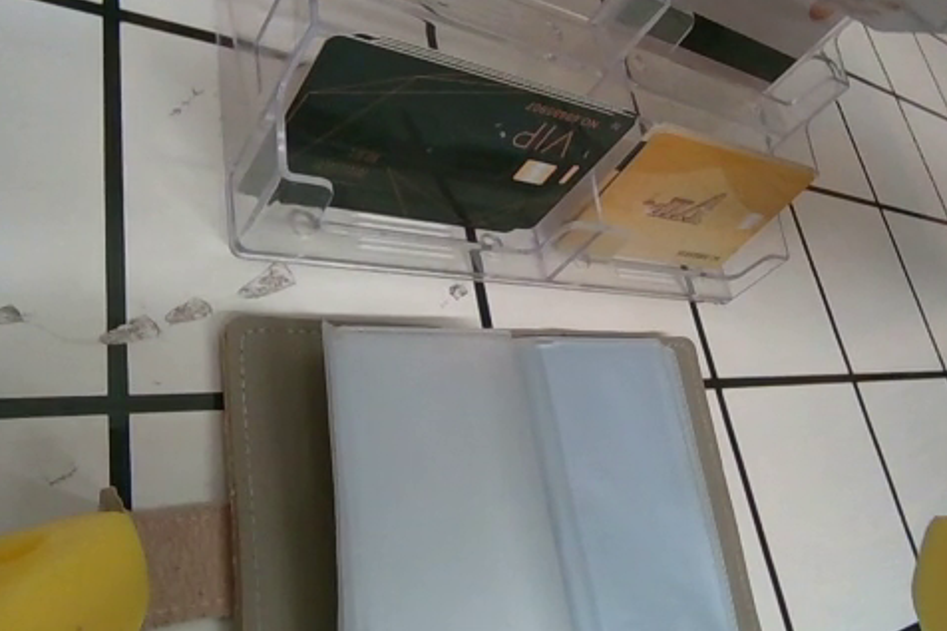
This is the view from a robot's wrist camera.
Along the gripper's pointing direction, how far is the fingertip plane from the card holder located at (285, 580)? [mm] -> 47 millimetres
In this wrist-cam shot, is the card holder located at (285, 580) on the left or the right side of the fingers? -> left
